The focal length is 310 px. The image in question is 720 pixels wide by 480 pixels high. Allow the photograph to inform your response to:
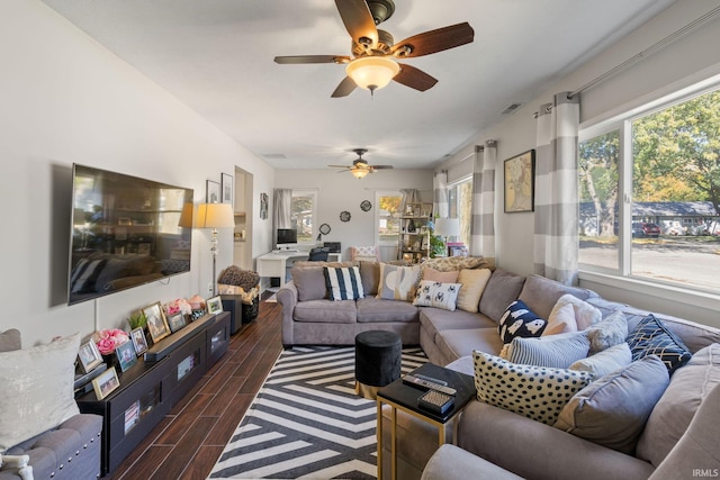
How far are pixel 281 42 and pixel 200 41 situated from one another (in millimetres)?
544

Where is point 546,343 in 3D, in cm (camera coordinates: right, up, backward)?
(79, -44, -132)

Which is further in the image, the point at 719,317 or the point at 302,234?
the point at 302,234

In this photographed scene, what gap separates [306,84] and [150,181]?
1526 mm

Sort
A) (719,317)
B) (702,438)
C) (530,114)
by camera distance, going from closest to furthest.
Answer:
(702,438) < (719,317) < (530,114)

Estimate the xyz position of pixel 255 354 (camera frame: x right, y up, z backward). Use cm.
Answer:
(-106, -117, -315)

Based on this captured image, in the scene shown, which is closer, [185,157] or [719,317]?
[719,317]

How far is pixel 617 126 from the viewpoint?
2240mm

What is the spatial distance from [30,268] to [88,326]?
579mm

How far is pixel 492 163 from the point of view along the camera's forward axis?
3803 mm

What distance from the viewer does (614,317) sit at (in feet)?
5.11

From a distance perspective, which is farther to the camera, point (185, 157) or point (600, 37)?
point (185, 157)

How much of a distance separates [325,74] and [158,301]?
95.9 inches

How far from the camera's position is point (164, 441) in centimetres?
188

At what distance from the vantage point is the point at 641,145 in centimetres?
208

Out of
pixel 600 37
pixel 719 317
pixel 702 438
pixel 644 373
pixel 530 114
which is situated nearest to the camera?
pixel 702 438

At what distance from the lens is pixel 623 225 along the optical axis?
2174 mm

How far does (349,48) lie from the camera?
2221 millimetres

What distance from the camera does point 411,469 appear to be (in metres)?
1.27

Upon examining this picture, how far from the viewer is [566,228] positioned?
246cm

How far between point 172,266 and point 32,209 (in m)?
1.15

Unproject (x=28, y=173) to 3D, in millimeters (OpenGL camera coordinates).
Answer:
(-1831, 367, -1714)

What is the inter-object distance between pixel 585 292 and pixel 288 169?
5988 millimetres
